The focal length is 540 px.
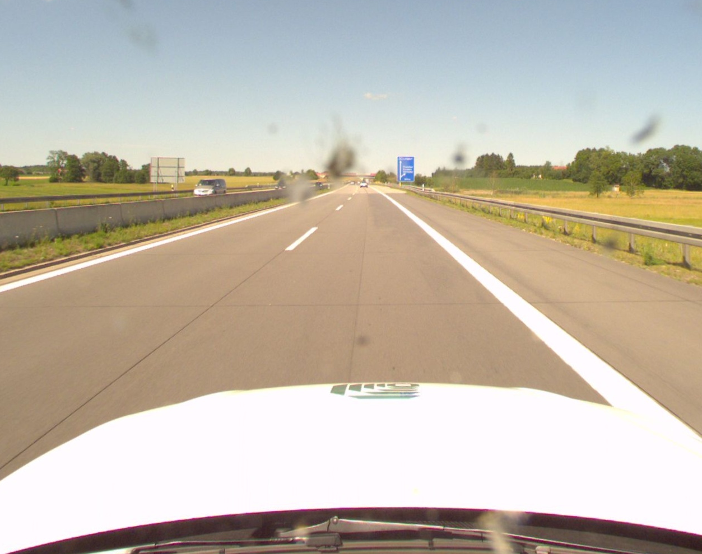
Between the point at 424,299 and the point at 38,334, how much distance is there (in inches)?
172

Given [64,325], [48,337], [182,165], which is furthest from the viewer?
[182,165]

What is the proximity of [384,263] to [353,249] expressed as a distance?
223cm

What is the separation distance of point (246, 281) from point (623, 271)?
19.9 ft

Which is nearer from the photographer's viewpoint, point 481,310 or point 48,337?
point 48,337

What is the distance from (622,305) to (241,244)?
9.53 m

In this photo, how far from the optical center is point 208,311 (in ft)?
21.9

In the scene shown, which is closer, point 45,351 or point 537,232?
point 45,351

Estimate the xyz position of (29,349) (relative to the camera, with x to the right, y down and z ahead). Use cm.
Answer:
(-299, 63, 536)

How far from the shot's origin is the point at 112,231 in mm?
15727

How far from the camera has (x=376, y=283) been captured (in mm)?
8217

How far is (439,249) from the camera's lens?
11.9 meters

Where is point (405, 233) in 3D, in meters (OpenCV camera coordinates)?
(1.59, -1.29, 15.77)

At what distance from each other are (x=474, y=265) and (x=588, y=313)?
3.54m

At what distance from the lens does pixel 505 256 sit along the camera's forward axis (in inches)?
426

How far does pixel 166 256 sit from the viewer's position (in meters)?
11.7

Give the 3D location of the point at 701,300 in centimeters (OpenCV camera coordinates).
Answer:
(429, 27, 668)

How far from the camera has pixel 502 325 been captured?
6062 mm

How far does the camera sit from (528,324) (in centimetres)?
579

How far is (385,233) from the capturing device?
1585cm

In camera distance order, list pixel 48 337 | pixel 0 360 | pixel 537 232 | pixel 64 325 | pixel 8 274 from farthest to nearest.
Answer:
pixel 537 232 → pixel 8 274 → pixel 64 325 → pixel 48 337 → pixel 0 360

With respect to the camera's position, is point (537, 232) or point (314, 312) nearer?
point (314, 312)

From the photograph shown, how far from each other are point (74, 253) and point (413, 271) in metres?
7.86
